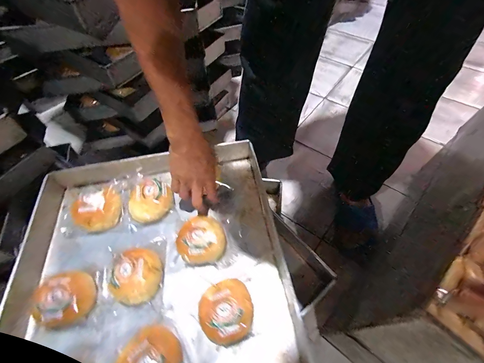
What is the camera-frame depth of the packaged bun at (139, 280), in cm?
43.3
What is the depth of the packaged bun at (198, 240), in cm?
46.6
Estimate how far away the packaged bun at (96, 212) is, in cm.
51.3
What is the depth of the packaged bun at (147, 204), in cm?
51.8
